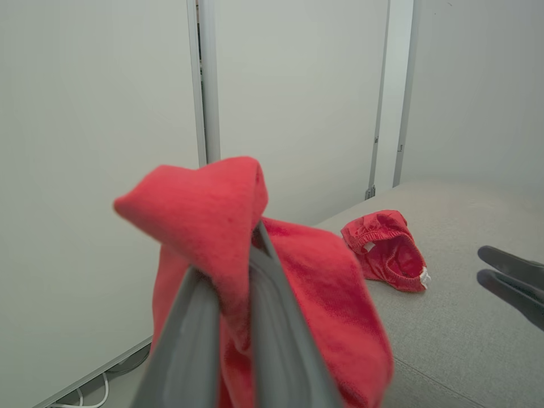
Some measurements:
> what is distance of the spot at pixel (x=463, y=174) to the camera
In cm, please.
Around 123.0 centimeters
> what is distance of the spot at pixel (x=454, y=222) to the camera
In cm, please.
Around 74.3 centimeters
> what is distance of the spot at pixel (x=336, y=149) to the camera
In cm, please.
Around 125.4 centimeters
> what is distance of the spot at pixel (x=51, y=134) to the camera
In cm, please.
Around 46.0 centimeters
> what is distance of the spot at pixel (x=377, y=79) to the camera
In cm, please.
Around 138.7 centimeters
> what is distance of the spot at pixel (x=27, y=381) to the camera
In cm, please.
Around 51.6 centimeters
